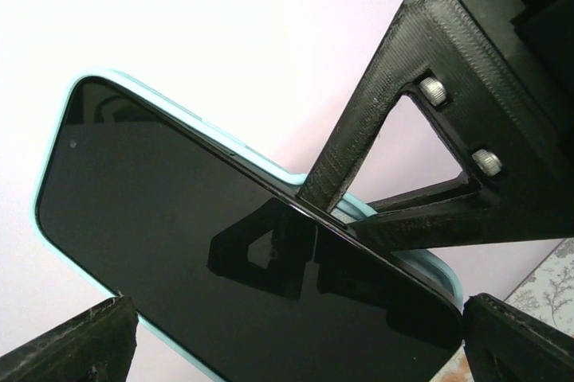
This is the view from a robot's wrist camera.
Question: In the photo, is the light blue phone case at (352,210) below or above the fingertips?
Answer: Above

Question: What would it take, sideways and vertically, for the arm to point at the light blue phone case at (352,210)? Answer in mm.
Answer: 17 mm right, then 20 mm up

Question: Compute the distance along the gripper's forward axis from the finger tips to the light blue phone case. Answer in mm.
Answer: About 24 mm

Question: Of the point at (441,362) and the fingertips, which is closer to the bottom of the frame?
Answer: The point at (441,362)

